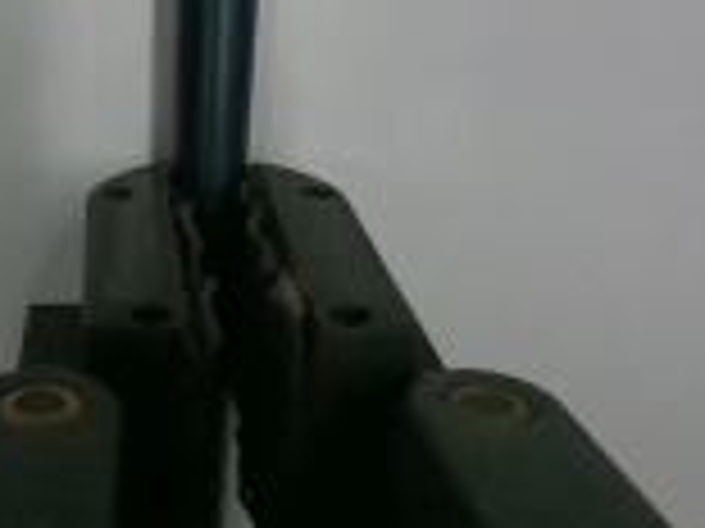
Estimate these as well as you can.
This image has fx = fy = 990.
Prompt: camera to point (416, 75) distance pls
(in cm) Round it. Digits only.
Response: 11

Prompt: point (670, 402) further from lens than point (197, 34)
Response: yes

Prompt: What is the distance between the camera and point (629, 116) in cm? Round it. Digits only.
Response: 12

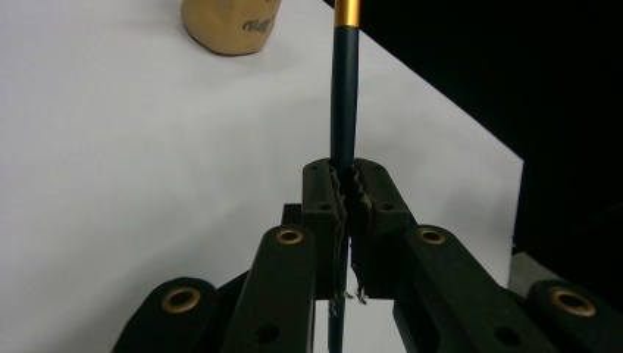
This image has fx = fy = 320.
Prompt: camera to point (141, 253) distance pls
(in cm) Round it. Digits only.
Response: 15

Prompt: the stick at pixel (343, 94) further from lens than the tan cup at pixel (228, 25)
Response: no

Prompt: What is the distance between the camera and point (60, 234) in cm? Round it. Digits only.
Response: 14

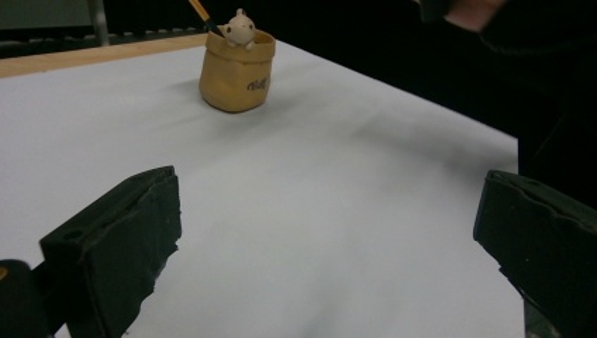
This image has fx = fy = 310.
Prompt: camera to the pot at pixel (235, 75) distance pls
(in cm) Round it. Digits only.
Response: 33

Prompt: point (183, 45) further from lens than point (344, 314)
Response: yes

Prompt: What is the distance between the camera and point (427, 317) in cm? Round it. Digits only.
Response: 20

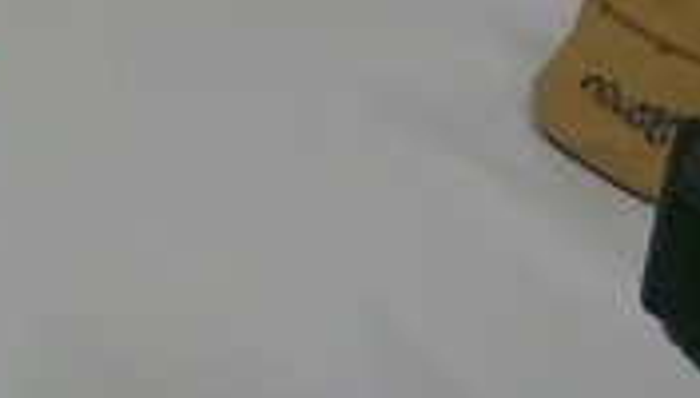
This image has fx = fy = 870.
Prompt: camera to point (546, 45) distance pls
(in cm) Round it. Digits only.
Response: 38

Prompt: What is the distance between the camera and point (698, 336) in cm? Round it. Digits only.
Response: 9

